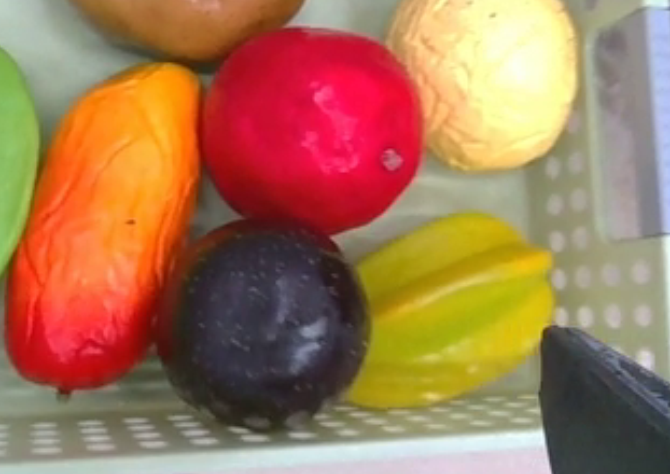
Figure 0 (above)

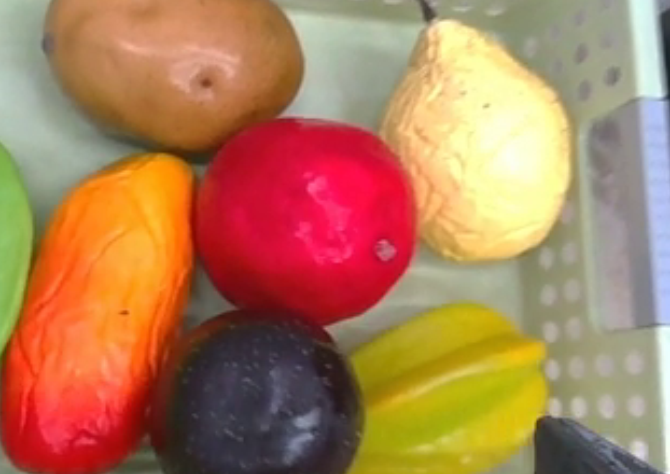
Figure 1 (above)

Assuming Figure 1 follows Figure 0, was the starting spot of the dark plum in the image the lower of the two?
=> no
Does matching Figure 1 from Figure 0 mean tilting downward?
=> no
